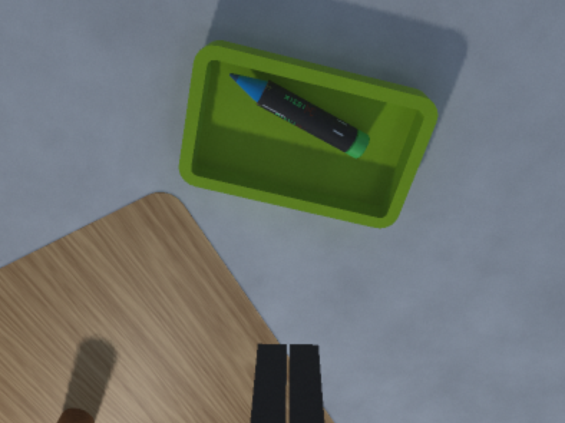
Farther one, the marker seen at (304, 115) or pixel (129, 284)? Pixel (129, 284)
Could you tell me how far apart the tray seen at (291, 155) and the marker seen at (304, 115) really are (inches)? 1.4 inches
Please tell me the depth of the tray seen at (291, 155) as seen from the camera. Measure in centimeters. 28.3 centimeters
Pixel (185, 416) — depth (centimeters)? 40.6 centimeters
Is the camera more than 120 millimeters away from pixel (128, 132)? Yes
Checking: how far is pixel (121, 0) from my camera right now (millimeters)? 248 millimeters
